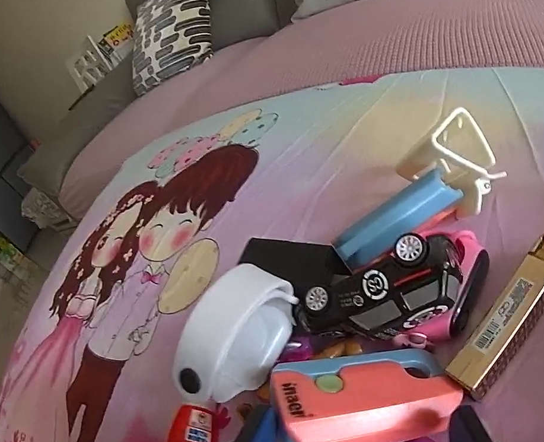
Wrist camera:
Checking the spot at (51,252) against the spot at (487,278), the one with less depth is the spot at (487,278).
The depth of the spot at (198,382) is 0.118 m.
From the viewpoint of this photo, the spot at (384,19) is 0.505 m away.
The estimated depth of the spot at (400,29) from the camera is 0.449 m.
